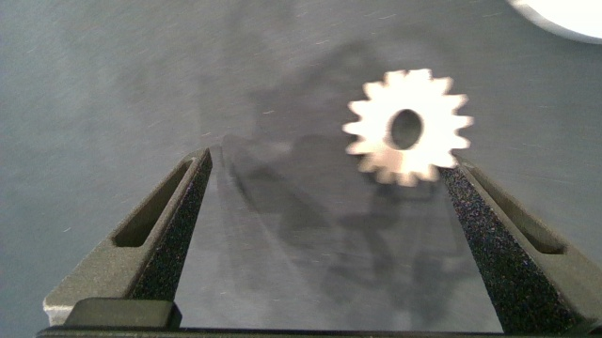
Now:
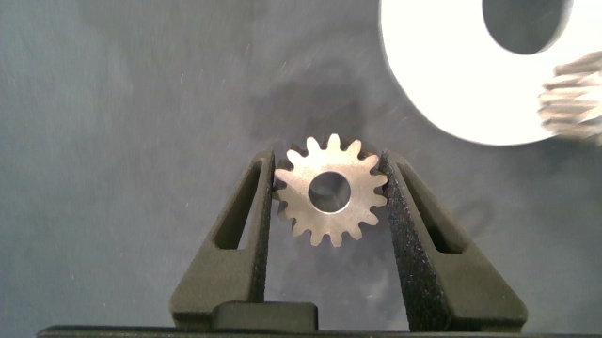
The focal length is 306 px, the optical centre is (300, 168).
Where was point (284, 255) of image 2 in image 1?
[331, 212]
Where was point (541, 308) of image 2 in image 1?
out of view
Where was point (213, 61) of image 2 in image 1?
out of view
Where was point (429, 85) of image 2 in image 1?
out of view
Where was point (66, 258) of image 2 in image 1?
[61, 213]
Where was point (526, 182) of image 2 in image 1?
out of view
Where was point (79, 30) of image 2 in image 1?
out of view
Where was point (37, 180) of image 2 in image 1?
[23, 111]
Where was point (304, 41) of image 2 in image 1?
out of view
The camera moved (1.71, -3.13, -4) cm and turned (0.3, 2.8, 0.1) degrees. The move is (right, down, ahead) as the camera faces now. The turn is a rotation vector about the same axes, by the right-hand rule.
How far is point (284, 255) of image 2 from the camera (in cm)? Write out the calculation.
Same point in image 1: (331, 212)
Lens distortion: small
Without the rotation = (331, 212) rotated by (-0.3, -2.8, -0.1) degrees = (316, 213)
Disparity in y = 213 - 255 = -42 px
Pixels from centre = 213 - 168 = 45 px
Depth = (focal length * move down - pixels from centre * move ahead) / disparity = (306 * (-3.13) - 45 * (-4)) / (-42) = (-957.78 - (-180)) / (-42) = -777.78 / (-42) = 18.5 cm
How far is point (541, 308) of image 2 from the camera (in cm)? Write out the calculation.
Same point in image 1: out of view, so can't triangulate
Estimated depth: about 19.7 cm
